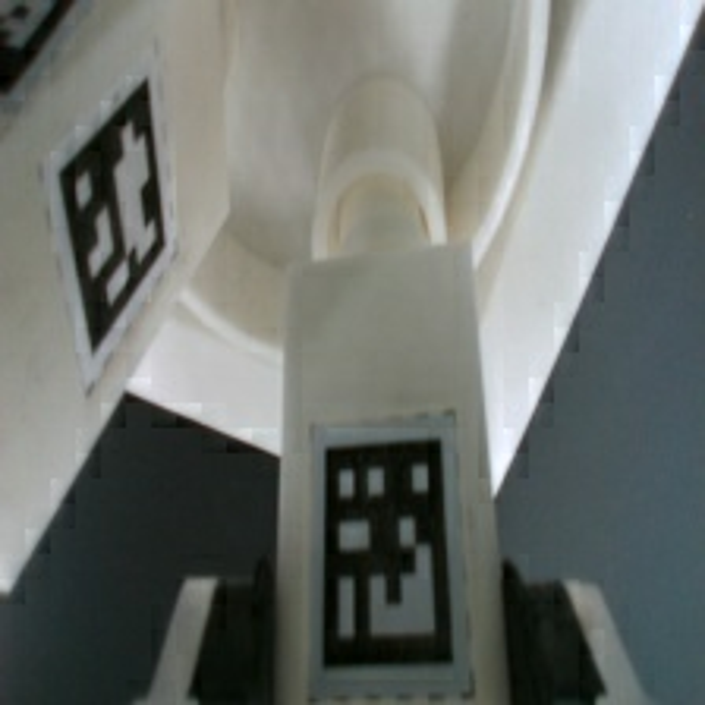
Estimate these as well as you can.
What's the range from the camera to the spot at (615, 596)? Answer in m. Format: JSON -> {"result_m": 0.205}
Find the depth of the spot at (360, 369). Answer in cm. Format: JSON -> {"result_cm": 7.9}
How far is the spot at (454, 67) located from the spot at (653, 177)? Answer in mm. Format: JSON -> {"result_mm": 61}
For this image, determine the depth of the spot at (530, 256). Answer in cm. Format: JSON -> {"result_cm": 11.4}
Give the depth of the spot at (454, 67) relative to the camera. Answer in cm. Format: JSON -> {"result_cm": 12.0}
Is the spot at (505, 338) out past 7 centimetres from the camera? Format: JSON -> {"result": true}
